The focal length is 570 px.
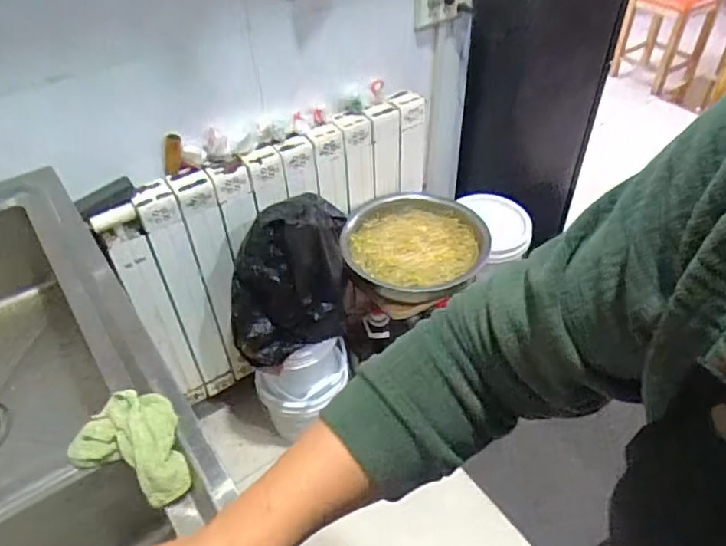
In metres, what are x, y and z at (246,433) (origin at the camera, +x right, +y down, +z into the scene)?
(-0.324, 0.445, 1.572)

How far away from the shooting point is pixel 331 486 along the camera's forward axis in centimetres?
38.5

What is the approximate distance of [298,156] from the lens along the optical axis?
1257mm

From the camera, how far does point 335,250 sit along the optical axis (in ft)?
4.077

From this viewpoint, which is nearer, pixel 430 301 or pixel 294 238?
pixel 294 238

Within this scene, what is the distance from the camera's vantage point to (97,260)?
0.812 m

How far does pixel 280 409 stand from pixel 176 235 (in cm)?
52.0

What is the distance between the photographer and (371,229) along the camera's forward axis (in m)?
1.414

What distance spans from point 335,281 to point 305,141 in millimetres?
326

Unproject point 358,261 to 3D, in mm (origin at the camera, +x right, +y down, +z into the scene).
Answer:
(-10, -26, 1318)

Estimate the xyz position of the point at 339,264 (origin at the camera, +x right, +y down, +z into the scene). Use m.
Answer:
(-0.051, -0.019, 1.232)

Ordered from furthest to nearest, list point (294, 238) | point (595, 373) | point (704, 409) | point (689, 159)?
point (294, 238) > point (595, 373) > point (689, 159) > point (704, 409)

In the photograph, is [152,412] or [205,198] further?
[205,198]

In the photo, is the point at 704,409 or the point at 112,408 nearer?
the point at 704,409

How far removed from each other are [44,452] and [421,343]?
65.1 centimetres

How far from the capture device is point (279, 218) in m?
1.085

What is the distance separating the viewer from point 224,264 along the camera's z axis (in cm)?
129.4

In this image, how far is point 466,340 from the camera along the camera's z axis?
393 millimetres

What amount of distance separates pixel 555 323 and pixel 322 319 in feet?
3.113

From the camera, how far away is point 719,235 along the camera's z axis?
23.0cm

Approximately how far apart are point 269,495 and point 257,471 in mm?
1222

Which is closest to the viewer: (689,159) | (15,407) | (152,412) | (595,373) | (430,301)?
(689,159)

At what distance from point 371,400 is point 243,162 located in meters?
0.910
